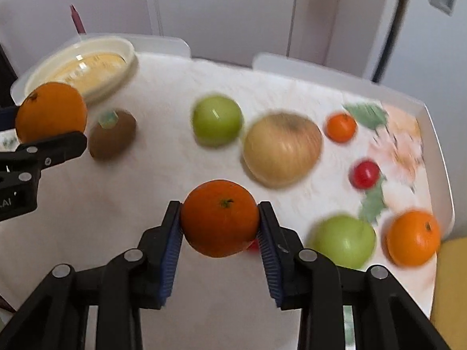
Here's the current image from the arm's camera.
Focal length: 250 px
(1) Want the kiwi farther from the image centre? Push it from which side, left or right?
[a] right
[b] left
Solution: [a] right
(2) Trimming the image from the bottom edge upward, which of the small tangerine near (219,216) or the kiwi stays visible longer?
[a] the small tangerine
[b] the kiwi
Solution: [b] the kiwi
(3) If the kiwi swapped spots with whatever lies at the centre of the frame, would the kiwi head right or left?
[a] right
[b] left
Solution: [a] right
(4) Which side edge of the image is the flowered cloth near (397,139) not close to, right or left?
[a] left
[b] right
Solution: [a] left
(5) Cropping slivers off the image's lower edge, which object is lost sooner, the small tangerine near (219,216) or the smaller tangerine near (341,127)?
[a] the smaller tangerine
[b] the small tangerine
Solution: [b] the small tangerine
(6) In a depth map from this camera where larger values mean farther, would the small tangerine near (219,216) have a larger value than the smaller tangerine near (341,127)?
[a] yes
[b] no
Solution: [b] no
